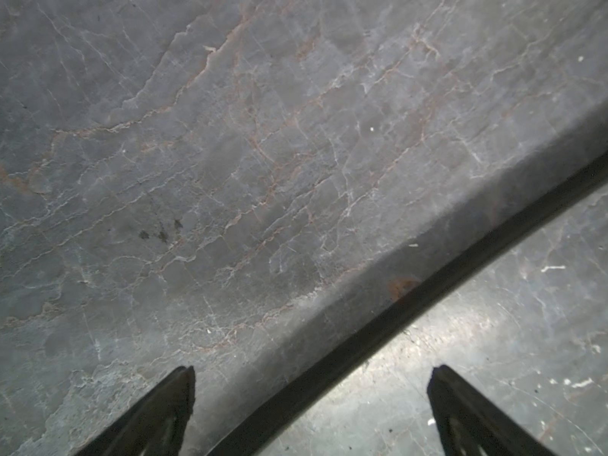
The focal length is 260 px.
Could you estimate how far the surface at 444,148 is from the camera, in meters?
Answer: 0.156 meters
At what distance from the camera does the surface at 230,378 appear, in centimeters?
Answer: 16.0 centimeters
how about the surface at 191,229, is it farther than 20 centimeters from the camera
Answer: no
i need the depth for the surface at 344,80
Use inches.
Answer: 6.1 inches
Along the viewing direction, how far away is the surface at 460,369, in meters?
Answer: 0.159 meters
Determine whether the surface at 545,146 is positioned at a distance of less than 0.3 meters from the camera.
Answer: yes
